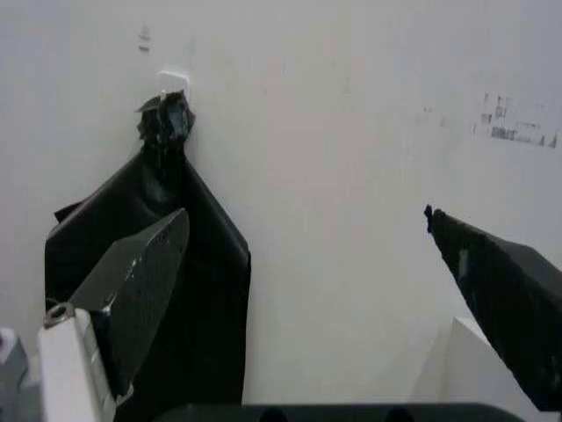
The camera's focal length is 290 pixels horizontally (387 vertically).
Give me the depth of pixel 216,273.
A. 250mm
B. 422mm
B

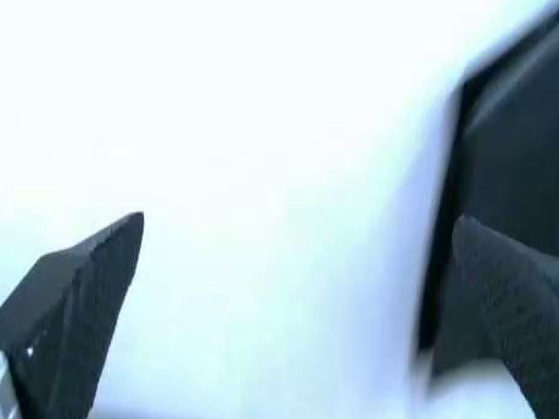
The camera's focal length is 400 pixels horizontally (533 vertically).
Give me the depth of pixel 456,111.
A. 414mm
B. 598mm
A

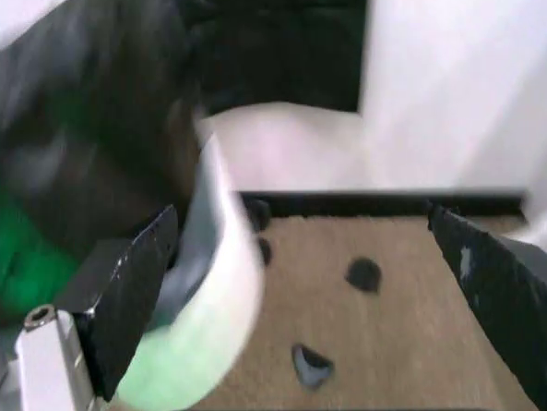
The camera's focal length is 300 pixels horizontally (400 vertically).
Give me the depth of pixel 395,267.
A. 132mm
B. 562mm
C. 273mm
B

